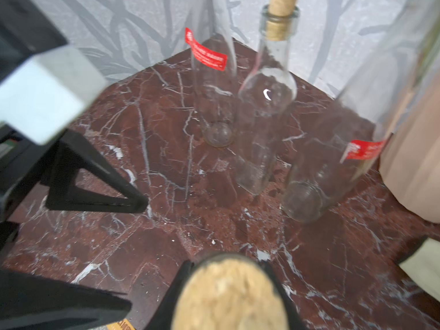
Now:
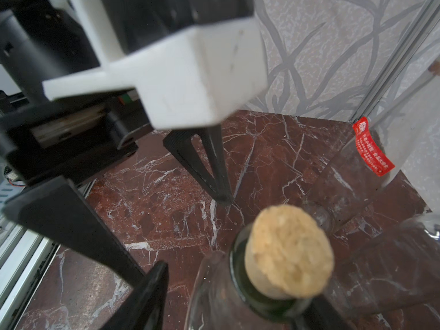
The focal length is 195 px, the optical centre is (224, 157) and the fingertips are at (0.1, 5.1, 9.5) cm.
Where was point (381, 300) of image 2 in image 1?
[268, 151]
